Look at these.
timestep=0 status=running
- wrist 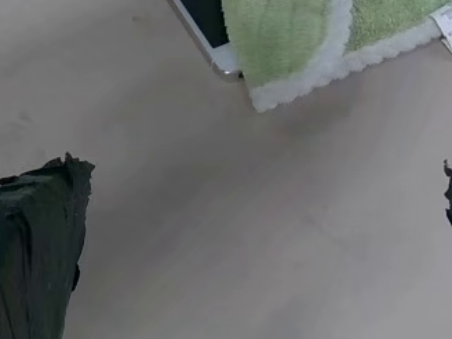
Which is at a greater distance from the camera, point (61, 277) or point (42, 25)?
point (42, 25)
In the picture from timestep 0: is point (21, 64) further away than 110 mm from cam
Yes
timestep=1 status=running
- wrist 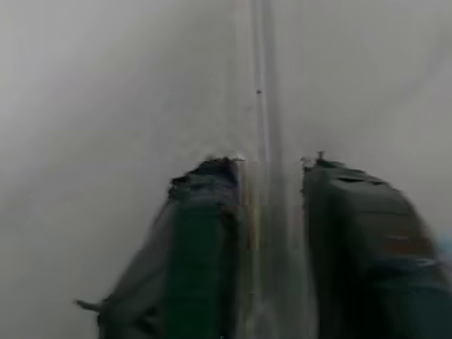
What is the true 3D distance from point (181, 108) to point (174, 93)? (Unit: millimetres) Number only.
4
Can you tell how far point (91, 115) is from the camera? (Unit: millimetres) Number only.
112
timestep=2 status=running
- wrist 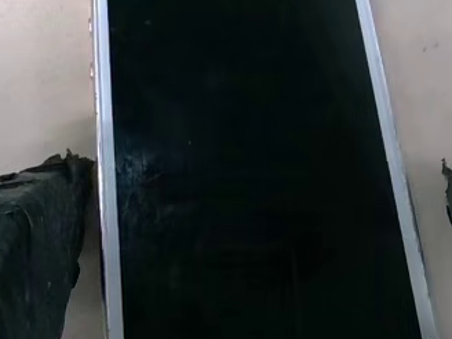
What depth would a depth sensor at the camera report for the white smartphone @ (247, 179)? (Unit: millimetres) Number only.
98
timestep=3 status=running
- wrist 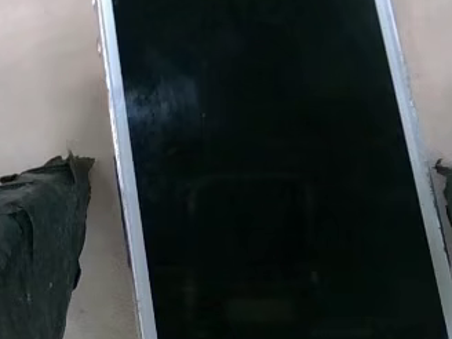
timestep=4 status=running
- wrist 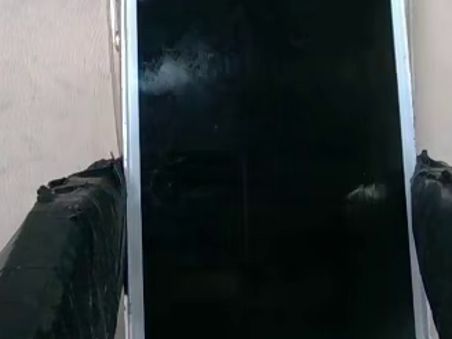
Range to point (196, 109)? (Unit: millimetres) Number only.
100
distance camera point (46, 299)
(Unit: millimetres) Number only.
61
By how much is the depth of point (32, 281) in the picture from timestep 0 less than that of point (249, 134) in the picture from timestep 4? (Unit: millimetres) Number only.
27
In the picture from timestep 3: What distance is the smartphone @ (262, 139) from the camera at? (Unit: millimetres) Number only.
94
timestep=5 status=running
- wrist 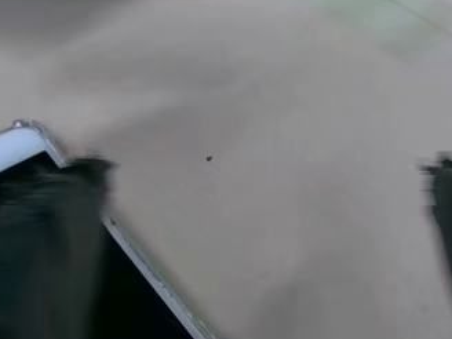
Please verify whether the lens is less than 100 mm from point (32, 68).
No
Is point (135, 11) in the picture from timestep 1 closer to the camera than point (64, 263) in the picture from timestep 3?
No
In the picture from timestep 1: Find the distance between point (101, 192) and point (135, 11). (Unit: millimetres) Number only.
42
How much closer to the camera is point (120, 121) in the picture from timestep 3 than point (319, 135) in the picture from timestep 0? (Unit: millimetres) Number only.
113
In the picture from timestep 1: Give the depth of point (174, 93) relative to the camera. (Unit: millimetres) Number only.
114
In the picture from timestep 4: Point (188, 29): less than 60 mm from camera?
No
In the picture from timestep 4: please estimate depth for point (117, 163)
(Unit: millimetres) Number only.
100
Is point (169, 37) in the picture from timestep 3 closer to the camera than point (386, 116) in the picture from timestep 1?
Yes
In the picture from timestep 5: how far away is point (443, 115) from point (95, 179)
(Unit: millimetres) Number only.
156
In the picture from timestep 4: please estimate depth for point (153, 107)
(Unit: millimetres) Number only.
100
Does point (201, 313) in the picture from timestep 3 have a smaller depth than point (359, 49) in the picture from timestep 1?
Yes
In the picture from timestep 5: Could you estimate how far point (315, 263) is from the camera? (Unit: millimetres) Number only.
161
